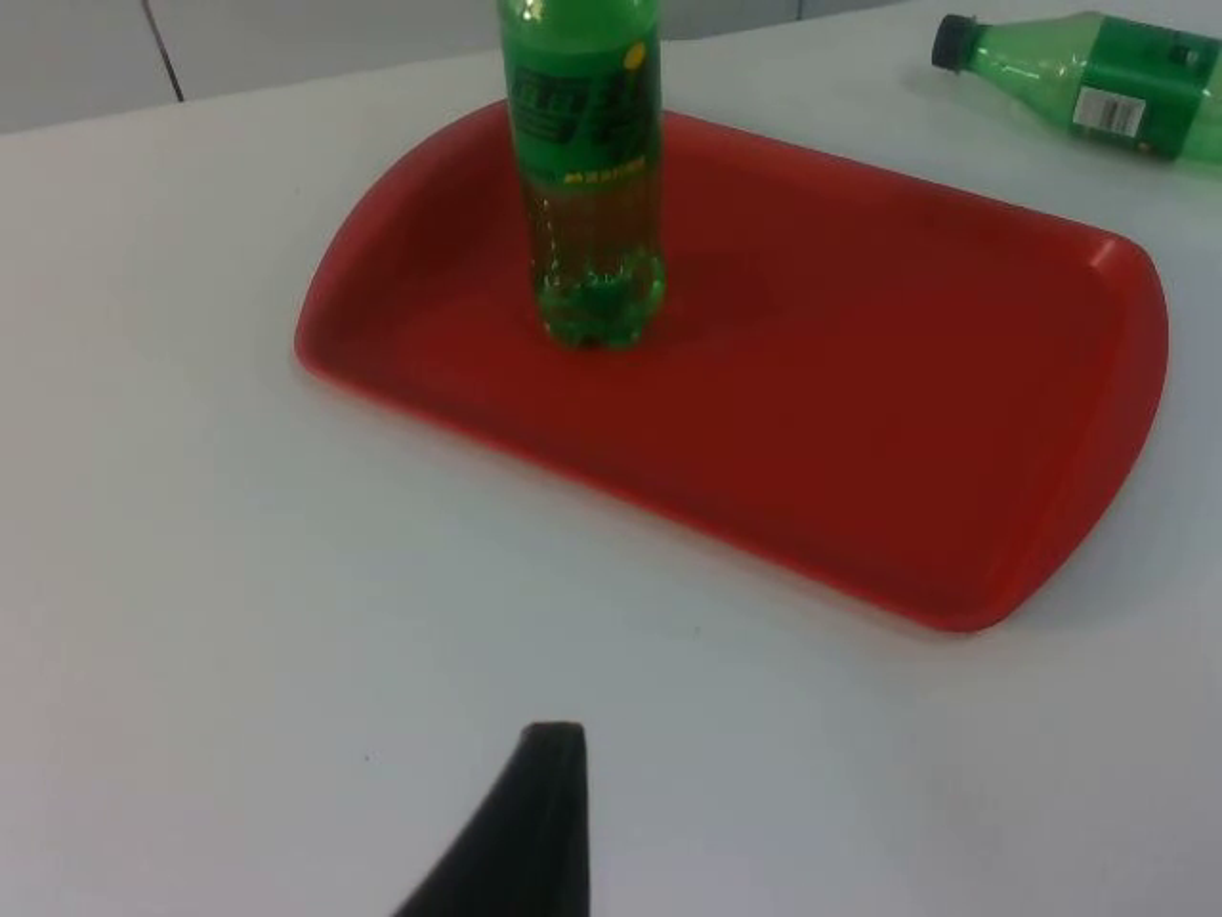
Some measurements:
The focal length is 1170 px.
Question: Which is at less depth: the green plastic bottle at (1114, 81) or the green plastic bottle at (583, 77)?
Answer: The green plastic bottle at (583, 77).

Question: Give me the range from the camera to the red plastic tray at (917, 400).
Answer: ~0.529 meters.

